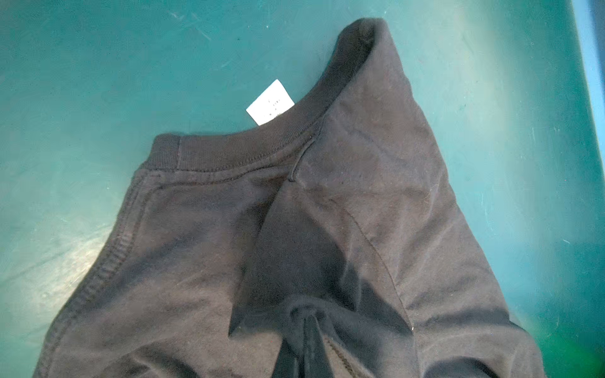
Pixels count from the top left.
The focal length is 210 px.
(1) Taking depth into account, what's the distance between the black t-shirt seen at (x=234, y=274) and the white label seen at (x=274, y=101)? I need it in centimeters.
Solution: ~11.2 cm
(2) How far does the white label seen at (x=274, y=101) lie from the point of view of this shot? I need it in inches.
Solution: ~5.8 in
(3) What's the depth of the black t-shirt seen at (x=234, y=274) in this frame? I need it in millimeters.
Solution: ~138 mm
